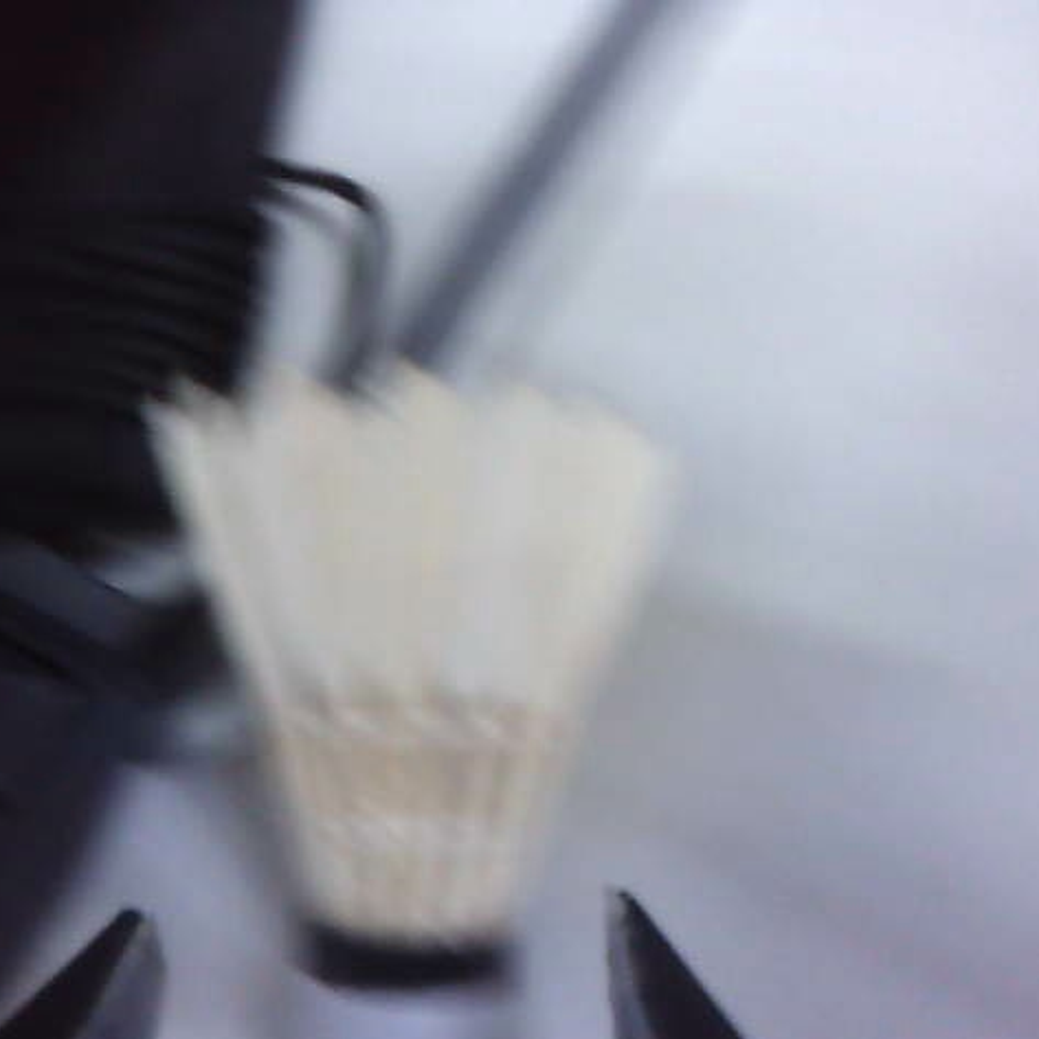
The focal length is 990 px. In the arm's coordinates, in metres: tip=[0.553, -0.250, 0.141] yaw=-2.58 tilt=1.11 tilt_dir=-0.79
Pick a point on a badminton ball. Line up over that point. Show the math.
Badminton ball: at (420, 554)
Where the gripper would land: (481, 971)
Gap right in the image ≈ 0.003 m
Gap up in the image ≈ 0.038 m
Image right, in the arm's axes = (cos(yaw), sin(yaw)) = (cos(-2.58), sin(-2.58)) = (-0.846, -0.533)
Image up, in the arm's axes = (-sin(yaw), cos(yaw)) = (0.533, -0.846)
Move = gap right × image right + gap up × image up = 0.003 × (-0.846, -0.533) + 0.038 × (0.533, -0.846) = (0.018, -0.034) m
Target = tip + move = (0.553, -0.250) + (0.018, -0.034) = (0.571, -0.284) m
Length of the move = √(0.018² + (-0.034)²) = 0.038 m
Lined up before the move (within 0.02 m)? 0.038 ≥ 0.02, so no
